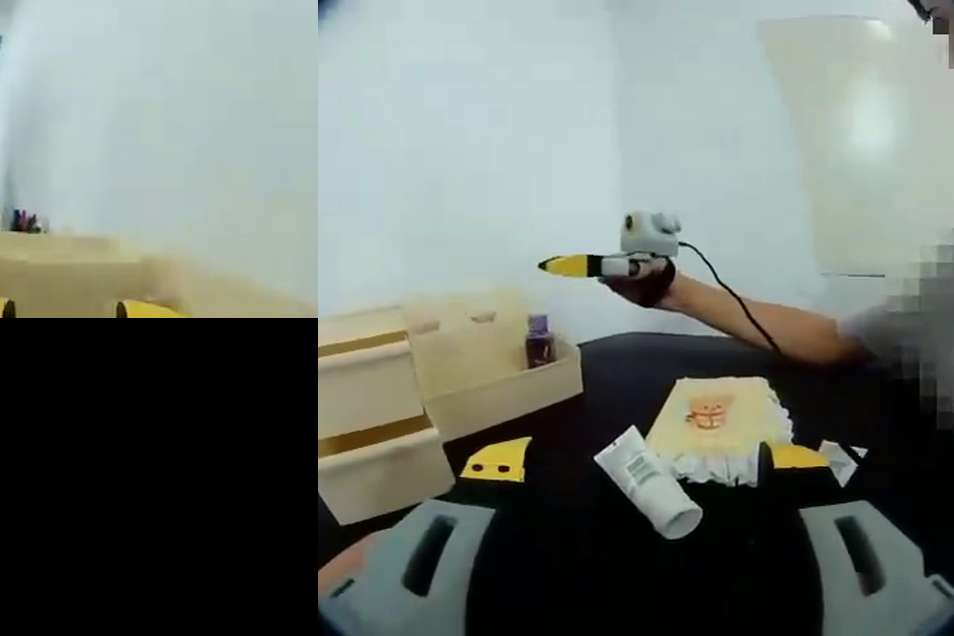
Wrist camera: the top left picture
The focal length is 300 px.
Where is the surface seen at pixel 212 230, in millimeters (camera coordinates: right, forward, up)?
(66, 344, -82)

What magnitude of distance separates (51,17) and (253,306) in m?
1.217

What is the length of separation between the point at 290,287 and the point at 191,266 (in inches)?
4.72

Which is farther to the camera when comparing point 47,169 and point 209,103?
point 47,169

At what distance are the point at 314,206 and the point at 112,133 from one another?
40.5 centimetres

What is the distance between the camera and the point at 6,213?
4.011 ft

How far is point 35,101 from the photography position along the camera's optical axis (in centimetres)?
105.8

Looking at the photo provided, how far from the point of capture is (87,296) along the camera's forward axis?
0.296 meters

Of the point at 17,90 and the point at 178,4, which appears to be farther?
the point at 17,90

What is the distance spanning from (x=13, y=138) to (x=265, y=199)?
129.1cm

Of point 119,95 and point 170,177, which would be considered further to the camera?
point 119,95

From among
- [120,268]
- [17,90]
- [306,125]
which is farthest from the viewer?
[17,90]

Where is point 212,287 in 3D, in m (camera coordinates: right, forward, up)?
(0.062, 0.288, -0.131)

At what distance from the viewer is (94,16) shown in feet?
2.350

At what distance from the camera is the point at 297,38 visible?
278 mm

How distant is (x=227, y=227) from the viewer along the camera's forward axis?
0.328 m

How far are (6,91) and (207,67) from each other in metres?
1.678

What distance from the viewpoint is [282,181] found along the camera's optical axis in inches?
11.18

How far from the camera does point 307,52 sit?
26.9 centimetres

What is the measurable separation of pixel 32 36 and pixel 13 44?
25.27 inches

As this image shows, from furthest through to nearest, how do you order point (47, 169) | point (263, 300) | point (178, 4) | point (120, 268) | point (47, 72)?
point (47, 72)
point (47, 169)
point (178, 4)
point (120, 268)
point (263, 300)

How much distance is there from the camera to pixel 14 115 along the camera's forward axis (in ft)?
4.389

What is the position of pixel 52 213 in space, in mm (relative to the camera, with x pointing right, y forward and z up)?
(-287, 763, -151)
